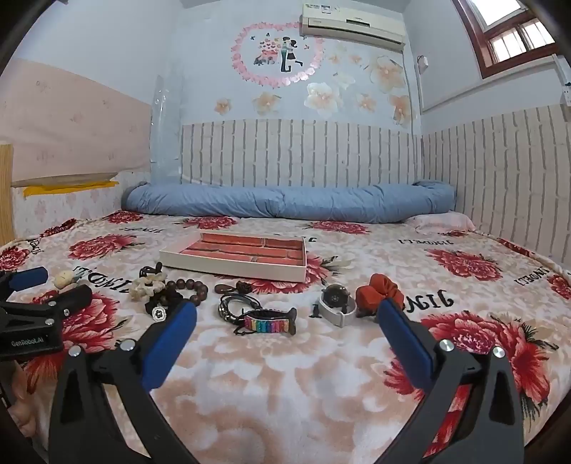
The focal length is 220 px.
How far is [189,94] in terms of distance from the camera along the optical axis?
1323 millimetres

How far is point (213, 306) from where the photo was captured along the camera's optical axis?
32.5 centimetres

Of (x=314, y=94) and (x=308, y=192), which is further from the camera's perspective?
(x=314, y=94)

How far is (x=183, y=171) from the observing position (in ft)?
4.814

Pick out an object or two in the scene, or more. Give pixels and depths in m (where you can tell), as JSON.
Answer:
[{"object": "white watch", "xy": [335, 301], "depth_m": 0.346}, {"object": "red scrunchie", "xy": [382, 291], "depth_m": 0.308}, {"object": "rainbow band", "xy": [270, 324]}]

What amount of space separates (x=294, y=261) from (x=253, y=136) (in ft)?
3.821

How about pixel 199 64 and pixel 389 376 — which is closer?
pixel 389 376

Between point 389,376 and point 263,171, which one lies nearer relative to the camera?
point 389,376

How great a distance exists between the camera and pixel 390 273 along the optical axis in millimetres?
458

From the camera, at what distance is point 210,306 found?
1.066ft

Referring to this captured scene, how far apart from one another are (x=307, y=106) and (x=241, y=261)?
134.3 cm

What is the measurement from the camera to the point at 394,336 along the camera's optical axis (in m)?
0.086

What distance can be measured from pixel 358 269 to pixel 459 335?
0.982ft

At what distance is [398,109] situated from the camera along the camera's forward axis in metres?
1.316

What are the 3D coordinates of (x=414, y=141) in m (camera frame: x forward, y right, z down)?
(1.368, 0.982, -0.708)

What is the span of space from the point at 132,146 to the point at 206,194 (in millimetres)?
710

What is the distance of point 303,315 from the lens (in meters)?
0.316

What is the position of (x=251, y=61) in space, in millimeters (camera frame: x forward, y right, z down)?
(1263, -258, -1292)
